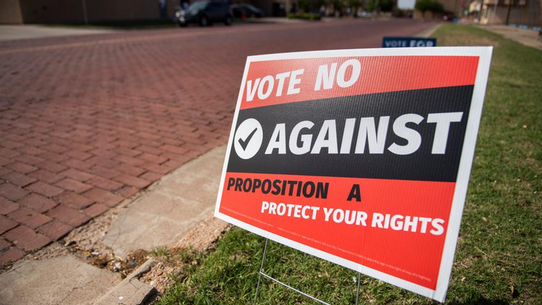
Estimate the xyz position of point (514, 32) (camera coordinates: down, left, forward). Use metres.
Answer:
(-8.47, -17.17, 24.34)

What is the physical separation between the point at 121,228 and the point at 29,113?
3697 mm

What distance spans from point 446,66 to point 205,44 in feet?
46.4

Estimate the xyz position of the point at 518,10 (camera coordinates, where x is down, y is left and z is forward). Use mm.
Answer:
(-17928, -31218, 43531)

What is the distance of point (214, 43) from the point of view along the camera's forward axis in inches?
580

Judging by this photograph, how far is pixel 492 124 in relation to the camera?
4.68 metres

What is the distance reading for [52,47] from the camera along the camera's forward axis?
1206cm

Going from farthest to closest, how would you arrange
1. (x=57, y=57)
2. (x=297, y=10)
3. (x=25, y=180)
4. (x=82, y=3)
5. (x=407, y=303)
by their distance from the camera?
(x=297, y=10) > (x=82, y=3) > (x=57, y=57) > (x=25, y=180) > (x=407, y=303)

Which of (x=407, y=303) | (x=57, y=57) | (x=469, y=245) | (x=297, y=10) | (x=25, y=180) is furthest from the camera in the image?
(x=297, y=10)

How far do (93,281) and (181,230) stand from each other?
696 millimetres

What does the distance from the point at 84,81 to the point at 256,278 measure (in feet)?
22.7

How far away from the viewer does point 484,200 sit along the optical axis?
9.45ft

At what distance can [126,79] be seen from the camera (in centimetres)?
771

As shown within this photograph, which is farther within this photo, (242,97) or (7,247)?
(7,247)

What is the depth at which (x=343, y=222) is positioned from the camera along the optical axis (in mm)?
1527

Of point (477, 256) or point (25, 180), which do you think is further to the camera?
point (25, 180)

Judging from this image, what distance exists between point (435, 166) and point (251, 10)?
1682 inches

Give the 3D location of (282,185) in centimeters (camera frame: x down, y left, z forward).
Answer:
(17, -6, 176)

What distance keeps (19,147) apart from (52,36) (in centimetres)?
1453

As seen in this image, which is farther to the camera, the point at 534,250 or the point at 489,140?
the point at 489,140

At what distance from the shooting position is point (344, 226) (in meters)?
1.52

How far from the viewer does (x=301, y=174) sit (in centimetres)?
171

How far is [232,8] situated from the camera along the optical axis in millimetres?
38906
